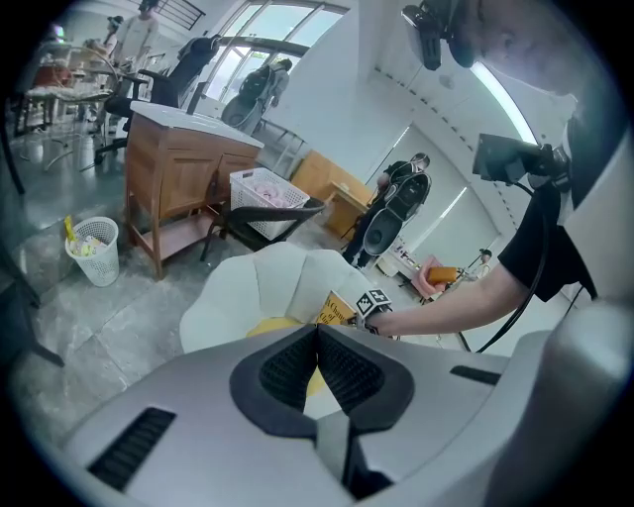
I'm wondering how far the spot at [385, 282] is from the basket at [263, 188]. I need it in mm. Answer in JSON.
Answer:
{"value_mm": 2628}
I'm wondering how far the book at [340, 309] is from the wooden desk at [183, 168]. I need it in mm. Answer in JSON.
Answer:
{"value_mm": 897}
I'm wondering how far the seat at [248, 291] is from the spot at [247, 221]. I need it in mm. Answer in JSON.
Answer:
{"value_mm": 336}
